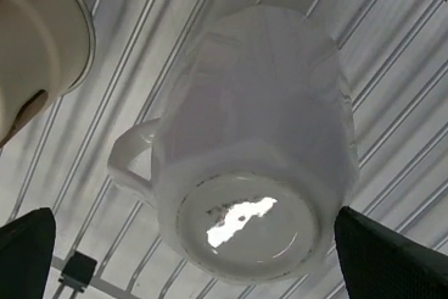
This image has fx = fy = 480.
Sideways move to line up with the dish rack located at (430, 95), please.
14cm right

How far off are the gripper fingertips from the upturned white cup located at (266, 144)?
3cm

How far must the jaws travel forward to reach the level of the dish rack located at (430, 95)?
13cm

